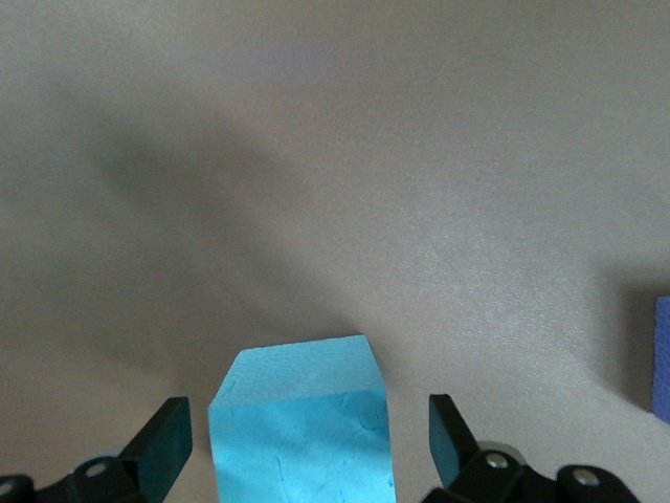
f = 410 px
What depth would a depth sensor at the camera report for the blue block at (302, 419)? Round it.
5 inches

